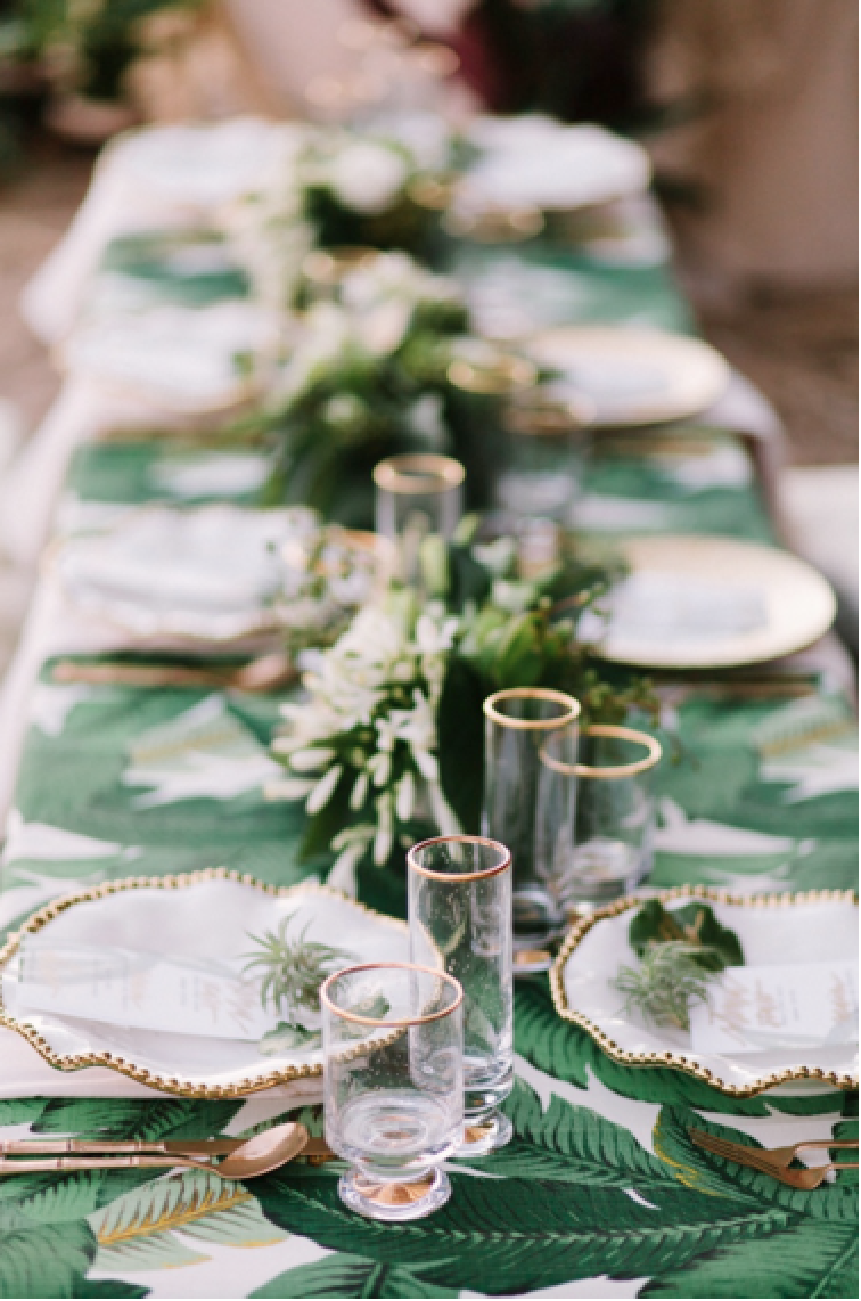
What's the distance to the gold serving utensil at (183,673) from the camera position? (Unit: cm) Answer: Approximately 220 cm.
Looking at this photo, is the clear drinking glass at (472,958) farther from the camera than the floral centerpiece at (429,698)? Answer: No.
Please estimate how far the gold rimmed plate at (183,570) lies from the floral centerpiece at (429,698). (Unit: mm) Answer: Approximately 588 mm.
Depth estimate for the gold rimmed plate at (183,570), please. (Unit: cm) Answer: Approximately 233 cm.
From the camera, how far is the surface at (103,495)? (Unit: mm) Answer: Approximately 2561 mm.
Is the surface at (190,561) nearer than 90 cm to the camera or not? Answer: No.
